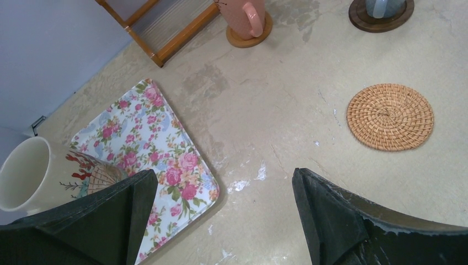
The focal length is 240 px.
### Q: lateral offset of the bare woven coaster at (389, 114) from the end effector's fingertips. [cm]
20.6 cm right

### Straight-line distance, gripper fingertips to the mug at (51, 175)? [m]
0.252 m

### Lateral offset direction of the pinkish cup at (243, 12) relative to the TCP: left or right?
Right

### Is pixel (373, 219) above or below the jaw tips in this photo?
Below

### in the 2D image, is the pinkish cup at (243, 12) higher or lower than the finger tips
Higher

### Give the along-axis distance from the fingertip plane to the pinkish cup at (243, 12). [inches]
11.8 in

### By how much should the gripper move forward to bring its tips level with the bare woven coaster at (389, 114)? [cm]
14.5 cm

